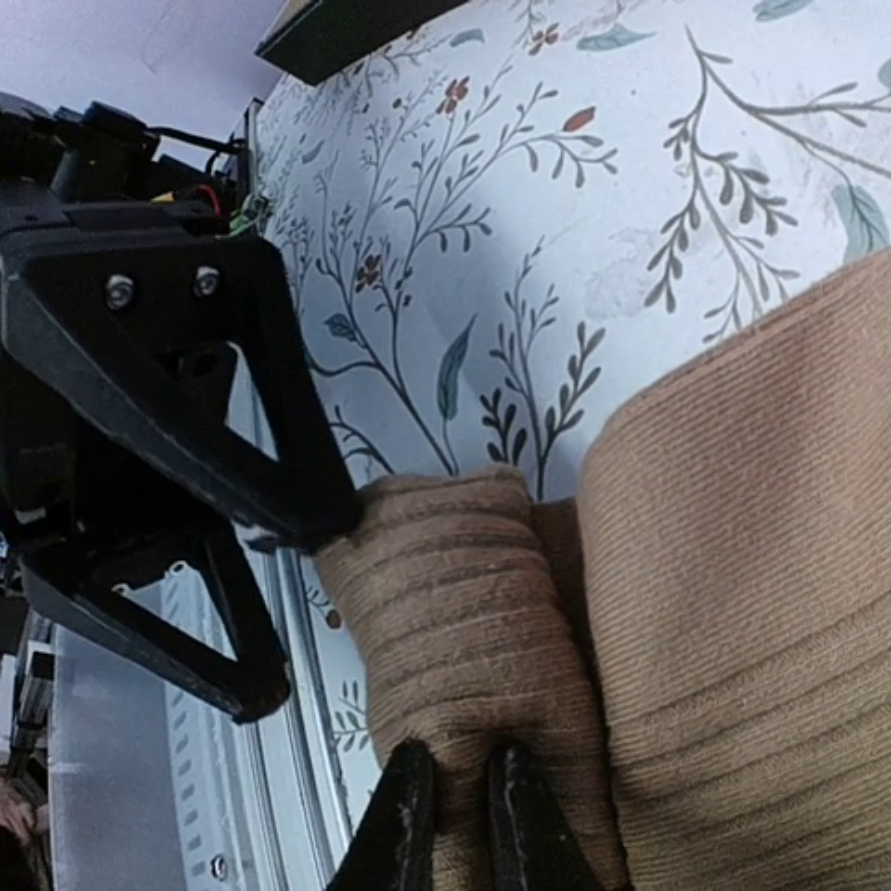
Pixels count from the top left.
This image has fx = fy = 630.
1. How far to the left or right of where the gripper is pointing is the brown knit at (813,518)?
right 1.8 inches
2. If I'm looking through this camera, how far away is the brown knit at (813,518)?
3.0 inches
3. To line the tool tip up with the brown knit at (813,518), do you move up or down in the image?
up
